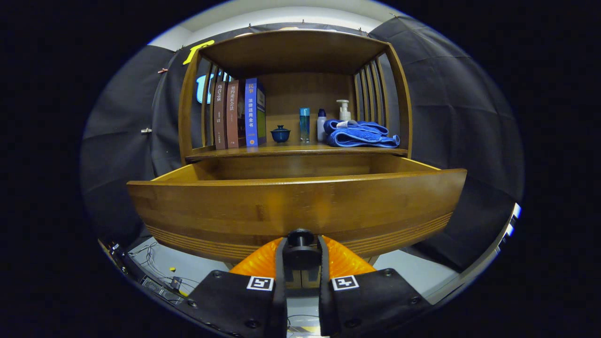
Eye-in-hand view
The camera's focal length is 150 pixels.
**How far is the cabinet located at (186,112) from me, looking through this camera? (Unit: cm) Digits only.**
25.8

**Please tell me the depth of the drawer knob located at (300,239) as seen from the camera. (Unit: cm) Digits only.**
12.8

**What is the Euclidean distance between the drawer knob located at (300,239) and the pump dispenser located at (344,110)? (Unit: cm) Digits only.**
53.1

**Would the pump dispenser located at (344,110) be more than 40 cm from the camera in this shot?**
yes

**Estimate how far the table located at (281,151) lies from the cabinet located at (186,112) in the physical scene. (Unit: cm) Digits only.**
27.1

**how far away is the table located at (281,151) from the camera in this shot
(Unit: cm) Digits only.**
29.1

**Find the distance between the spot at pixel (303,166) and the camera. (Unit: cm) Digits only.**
35.9

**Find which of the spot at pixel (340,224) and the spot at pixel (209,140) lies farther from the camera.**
spot at pixel (209,140)

